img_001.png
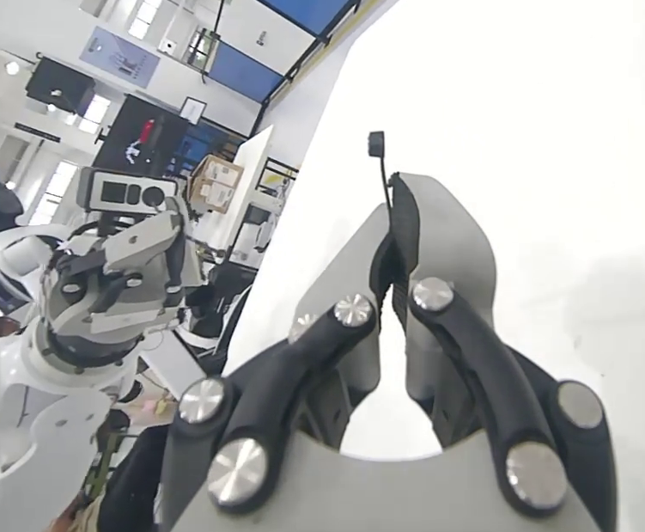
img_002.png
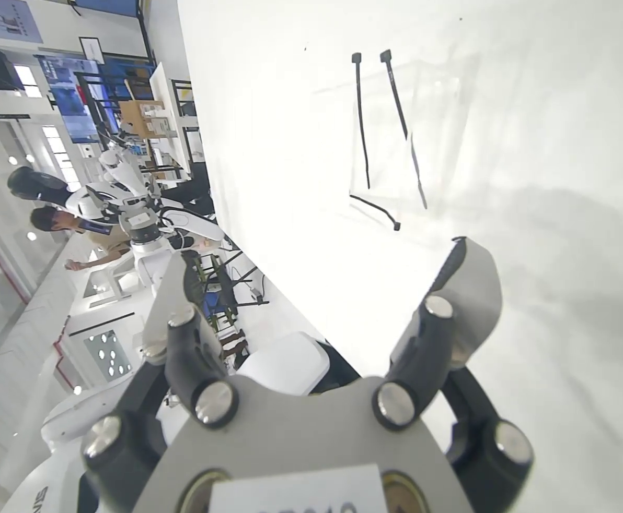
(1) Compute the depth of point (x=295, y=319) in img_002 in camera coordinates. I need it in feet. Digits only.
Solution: 7.7
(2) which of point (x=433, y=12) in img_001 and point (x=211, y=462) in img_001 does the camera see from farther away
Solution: point (x=433, y=12) in img_001
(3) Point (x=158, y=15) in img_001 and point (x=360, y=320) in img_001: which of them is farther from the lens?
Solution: point (x=158, y=15) in img_001
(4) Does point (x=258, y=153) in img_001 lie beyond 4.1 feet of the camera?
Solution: yep
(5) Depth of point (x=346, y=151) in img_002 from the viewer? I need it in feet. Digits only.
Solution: 0.7
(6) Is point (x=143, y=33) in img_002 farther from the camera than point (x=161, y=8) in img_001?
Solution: nope
